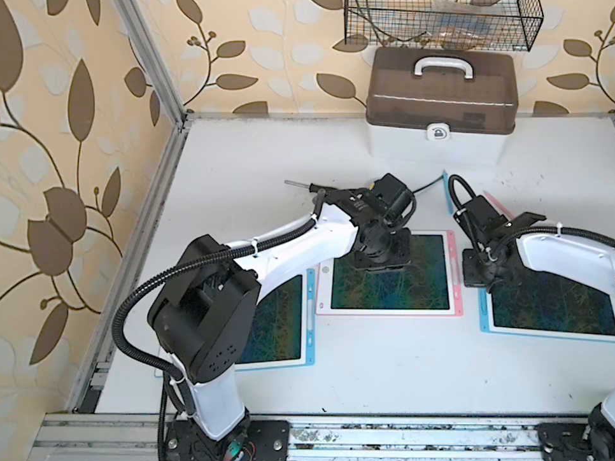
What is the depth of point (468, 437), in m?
0.771
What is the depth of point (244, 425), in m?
0.670
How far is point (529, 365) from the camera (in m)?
0.869
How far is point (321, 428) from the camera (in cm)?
78.6
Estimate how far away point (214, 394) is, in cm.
56.9
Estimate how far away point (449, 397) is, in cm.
81.1
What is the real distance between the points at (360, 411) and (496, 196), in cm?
54.1
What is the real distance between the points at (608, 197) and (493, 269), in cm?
46.7
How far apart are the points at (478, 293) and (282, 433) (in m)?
0.433
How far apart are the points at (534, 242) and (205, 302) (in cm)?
42.6
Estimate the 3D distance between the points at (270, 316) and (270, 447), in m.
0.221
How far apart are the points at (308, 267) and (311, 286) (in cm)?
38.1
